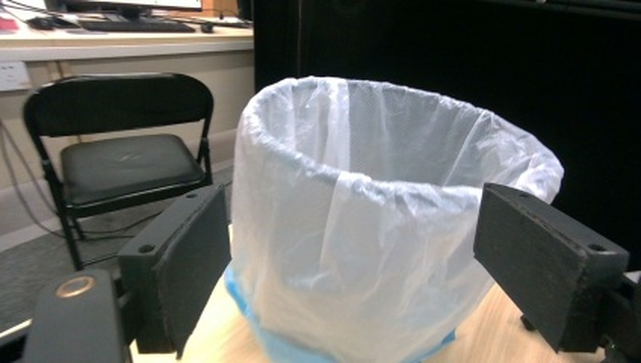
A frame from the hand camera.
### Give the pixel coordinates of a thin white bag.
(363,250)

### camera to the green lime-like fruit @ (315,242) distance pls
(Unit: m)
This image doesn't seem to have a green lime-like fruit in it.

